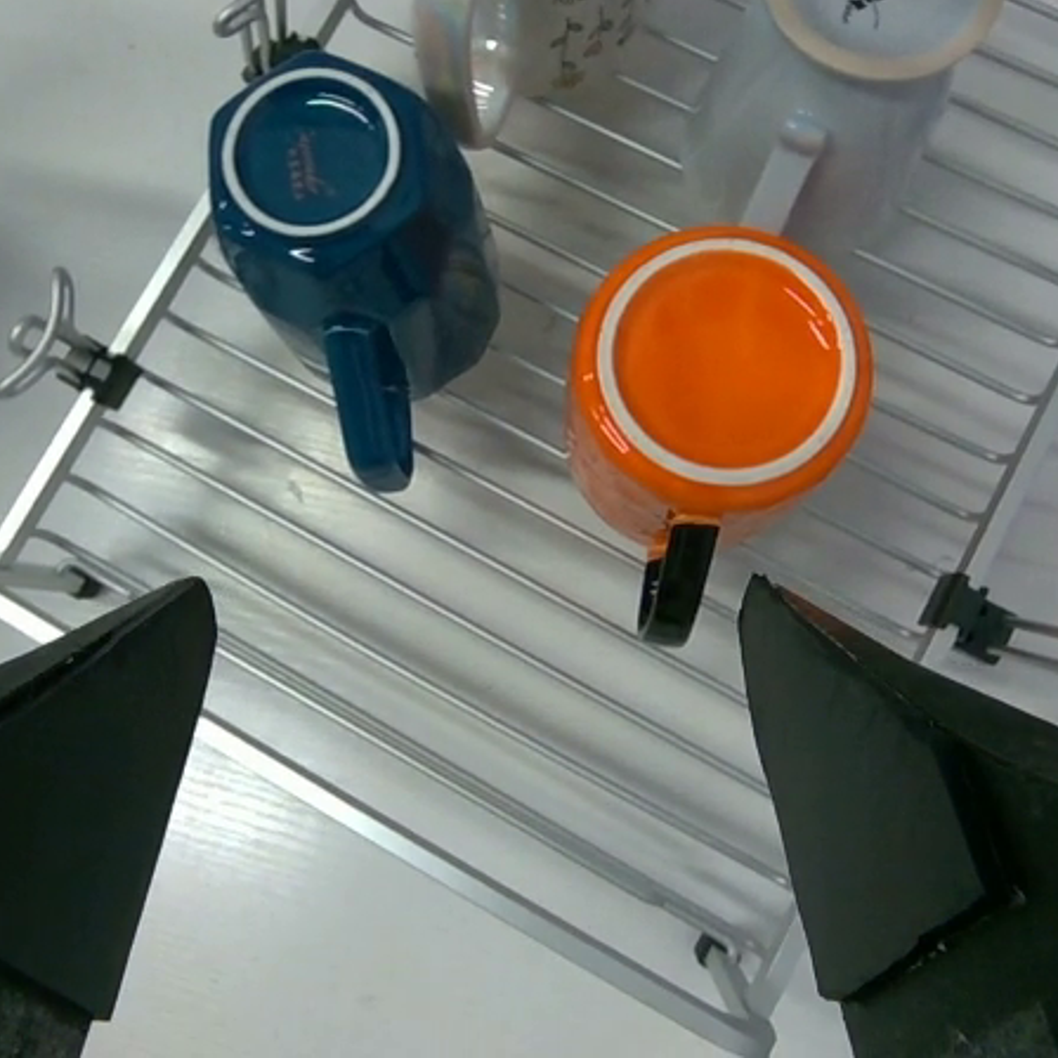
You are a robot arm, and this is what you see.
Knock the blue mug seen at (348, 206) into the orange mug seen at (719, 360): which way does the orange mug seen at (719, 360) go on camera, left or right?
right

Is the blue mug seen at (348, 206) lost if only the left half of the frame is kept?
no

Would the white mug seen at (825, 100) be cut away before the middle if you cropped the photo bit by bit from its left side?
no

